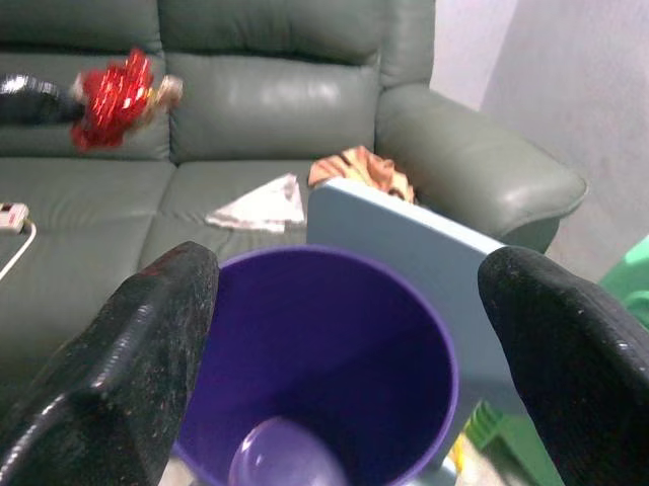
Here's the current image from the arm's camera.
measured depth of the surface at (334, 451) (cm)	60.6
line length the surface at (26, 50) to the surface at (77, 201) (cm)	39.2
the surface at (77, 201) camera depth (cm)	81.9
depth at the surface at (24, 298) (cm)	63.1
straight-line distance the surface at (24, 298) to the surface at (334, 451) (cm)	52.4
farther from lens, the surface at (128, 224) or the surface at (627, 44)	surface at (627, 44)
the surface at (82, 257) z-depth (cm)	68.9
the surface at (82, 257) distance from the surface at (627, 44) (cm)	124.4
